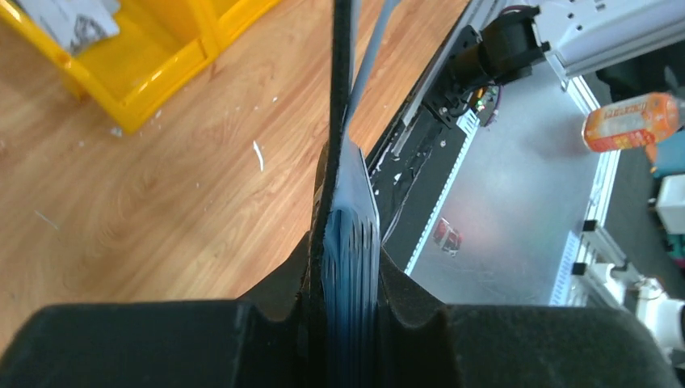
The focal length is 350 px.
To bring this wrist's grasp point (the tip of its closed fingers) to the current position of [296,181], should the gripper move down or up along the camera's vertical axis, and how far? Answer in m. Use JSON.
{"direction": "up", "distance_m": 0.038}

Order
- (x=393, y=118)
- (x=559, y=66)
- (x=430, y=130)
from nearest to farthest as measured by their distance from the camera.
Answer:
(x=393, y=118), (x=430, y=130), (x=559, y=66)

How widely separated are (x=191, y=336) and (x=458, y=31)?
66.1 cm

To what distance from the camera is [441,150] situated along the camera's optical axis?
54.6cm

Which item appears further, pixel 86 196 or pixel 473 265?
pixel 473 265

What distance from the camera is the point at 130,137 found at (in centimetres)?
32.8

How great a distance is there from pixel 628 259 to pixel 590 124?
331 millimetres

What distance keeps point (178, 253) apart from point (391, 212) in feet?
0.88

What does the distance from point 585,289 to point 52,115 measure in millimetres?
913

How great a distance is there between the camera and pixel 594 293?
2.425 ft

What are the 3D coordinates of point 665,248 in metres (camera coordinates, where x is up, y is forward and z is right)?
(-0.493, 3.339, 3.066)

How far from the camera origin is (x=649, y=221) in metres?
3.20

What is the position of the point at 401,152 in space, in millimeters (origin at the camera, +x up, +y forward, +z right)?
(65, 505, 76)

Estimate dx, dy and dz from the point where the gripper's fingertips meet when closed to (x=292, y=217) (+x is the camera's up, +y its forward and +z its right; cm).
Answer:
(-0.4, 25.7, -6.4)

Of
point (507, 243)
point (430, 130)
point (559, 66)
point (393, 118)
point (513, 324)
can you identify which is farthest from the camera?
point (559, 66)

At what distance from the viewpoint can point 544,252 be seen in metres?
0.67

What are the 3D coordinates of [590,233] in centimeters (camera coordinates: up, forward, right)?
(-7.7, 74.9, 52.4)

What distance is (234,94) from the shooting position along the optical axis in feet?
1.26

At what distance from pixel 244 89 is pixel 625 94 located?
2486mm

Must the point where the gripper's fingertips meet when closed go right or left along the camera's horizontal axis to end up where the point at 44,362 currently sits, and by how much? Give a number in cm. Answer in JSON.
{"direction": "left", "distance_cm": 2.6}

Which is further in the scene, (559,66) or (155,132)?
(559,66)

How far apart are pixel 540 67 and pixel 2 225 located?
0.88 metres

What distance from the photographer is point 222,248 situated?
14.26 inches

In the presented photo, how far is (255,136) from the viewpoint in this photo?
39.3cm

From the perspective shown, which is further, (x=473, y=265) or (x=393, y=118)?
(x=473, y=265)

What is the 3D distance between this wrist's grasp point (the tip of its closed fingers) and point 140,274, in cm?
26.4

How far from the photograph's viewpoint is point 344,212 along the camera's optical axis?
2.92 inches
